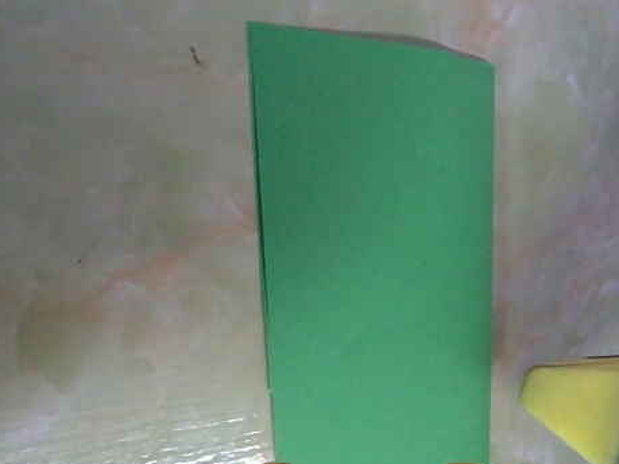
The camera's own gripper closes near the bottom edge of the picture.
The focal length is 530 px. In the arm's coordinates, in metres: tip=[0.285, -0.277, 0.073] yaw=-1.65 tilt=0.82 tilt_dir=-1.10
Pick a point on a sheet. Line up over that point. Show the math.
Sheet: pixel (375, 263)
Going straight down, the gripper lands at: (217, 381)
Gap right in the picture ≈ 0.055 m
Gap up in the picture ≈ 0.029 m
Picture right, in the arm's axes = (cos(yaw), sin(yaw)) = (cos(-1.65), sin(-1.65)) = (-0.079, -0.997)
Picture up, in the arm's axes = (-sin(yaw), cos(yaw)) = (0.997, -0.079)
Move = gap right × picture right + gap up × picture up = 0.055 × (-0.079, -0.997) + 0.029 × (0.997, -0.079) = (0.025, -0.057) m
Target = tip + move = (0.285, -0.277) + (0.025, -0.057) = (0.310, -0.334) m
Length of the move = √(0.025² + (-0.057)²) = 0.062 m
Lined up before the move (within 0.02 m)? 0.062 ≥ 0.02, so no
